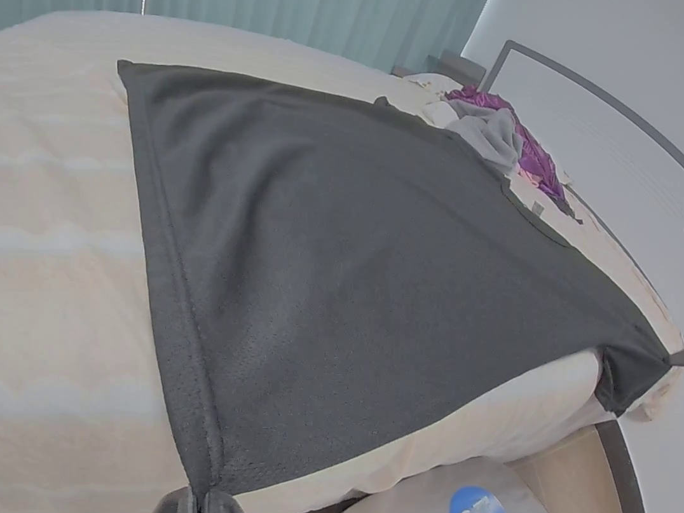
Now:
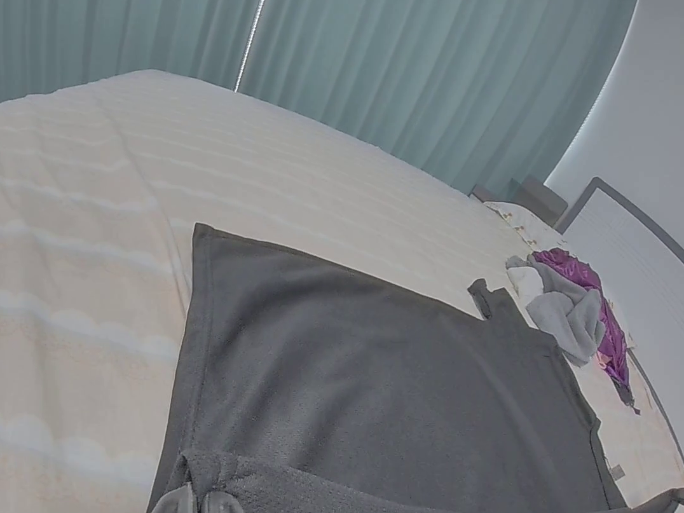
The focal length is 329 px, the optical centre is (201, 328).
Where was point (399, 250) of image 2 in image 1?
[308, 87]
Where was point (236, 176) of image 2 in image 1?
[156, 53]
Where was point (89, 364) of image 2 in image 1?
[69, 130]
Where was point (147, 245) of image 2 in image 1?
[93, 85]
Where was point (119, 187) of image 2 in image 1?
[61, 67]
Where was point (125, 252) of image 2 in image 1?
[78, 89]
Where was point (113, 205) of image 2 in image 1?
[59, 74]
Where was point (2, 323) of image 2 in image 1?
out of view
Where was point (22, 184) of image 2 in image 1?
out of view
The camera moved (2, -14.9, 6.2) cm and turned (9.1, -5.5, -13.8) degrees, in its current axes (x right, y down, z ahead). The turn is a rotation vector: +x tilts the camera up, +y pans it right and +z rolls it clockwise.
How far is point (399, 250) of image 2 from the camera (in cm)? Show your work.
Same point in image 1: (308, 87)
Lens distortion: too large to triangulate
Estimated depth ~ 40.6 cm
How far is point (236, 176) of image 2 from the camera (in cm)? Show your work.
Same point in image 1: (156, 53)
Lens distortion: too large to triangulate
Estimated depth ~ 41.5 cm
